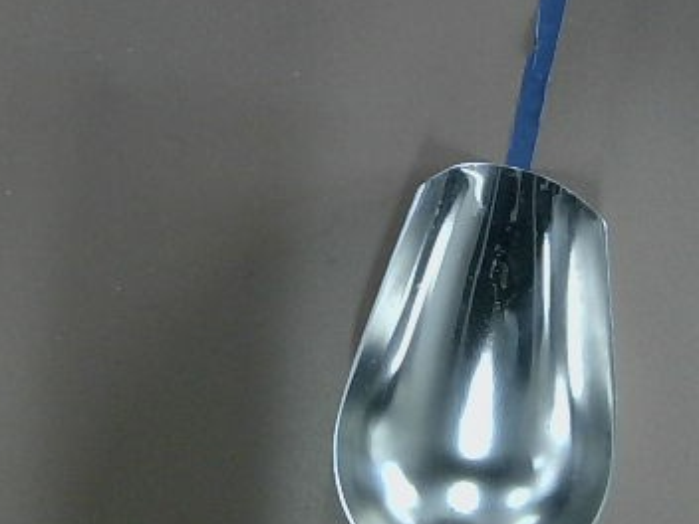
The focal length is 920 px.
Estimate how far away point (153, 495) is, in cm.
35.3
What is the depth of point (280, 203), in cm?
35.0
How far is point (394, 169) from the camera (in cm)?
35.0
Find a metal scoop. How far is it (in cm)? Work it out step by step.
Position in the image: (473, 433)
Edges: (340, 409), (612, 409)
Size in the image = 612 − 340 = 272 px
Actual size ≈ 9.8 cm
Depth = focal length × actual size / size in the image = 920 × 9.8 / 272 = 33.1 cm
